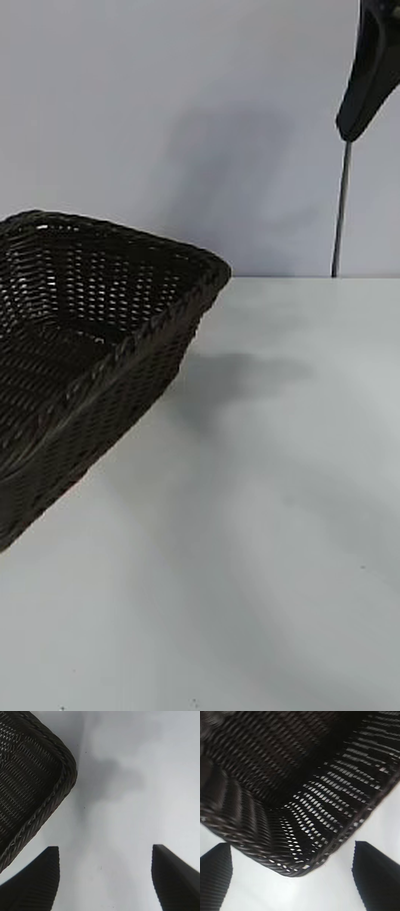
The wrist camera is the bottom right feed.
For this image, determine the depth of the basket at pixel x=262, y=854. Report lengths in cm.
20.2
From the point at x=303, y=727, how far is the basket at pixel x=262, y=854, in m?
0.161
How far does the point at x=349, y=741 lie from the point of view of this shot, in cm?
29.7
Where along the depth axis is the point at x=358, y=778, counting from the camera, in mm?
263
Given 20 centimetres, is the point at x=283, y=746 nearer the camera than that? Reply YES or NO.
NO
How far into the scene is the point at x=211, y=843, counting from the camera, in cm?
27.3
